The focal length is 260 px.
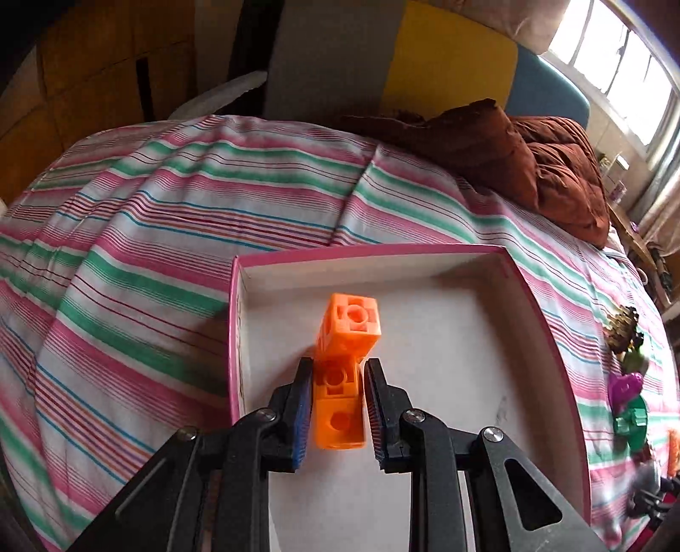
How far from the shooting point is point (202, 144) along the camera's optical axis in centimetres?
24.0

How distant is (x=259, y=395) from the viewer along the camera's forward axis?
120 mm

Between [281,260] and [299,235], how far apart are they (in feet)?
0.172

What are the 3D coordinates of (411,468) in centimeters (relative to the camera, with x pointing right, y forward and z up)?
(2.3, 6.6, -5.3)

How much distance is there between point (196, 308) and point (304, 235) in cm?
9.0

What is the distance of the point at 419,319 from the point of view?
0.511 feet

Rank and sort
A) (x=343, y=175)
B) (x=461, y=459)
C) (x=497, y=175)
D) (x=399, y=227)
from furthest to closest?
(x=497, y=175)
(x=343, y=175)
(x=399, y=227)
(x=461, y=459)

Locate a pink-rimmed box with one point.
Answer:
(365,252)

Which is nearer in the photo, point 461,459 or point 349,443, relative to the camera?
point 461,459

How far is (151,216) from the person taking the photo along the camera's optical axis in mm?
178

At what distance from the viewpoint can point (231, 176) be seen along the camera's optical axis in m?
0.214

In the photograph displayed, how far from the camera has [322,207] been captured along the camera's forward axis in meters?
0.198

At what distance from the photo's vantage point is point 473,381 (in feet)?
0.451

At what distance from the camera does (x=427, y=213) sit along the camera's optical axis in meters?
0.219

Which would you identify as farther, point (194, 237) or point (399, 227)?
point (399, 227)

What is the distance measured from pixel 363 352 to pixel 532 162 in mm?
350

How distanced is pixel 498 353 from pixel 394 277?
0.089m

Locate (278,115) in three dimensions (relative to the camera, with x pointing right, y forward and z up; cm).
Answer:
(-19.5, 69.0, 59.4)
